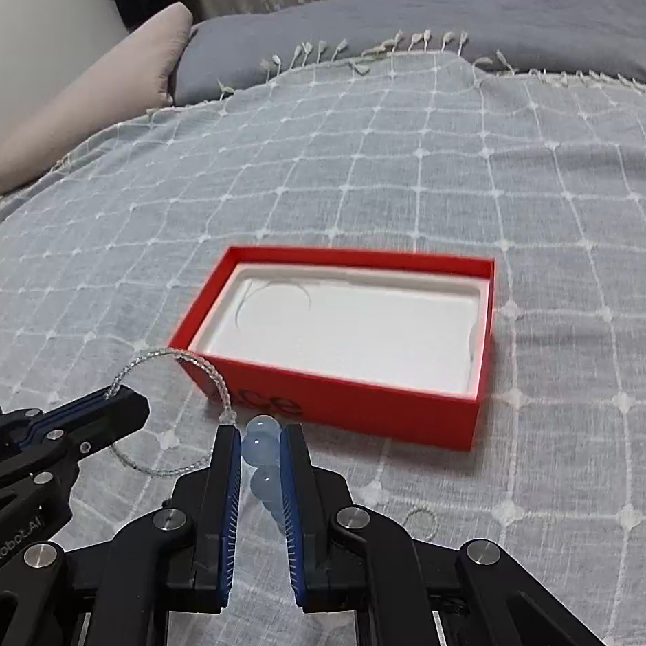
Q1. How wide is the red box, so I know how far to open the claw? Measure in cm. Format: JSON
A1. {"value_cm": 10.6}

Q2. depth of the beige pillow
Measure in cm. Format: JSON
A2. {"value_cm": 78.1}

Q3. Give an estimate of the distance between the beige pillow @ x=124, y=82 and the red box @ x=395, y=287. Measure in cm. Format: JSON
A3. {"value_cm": 83.7}

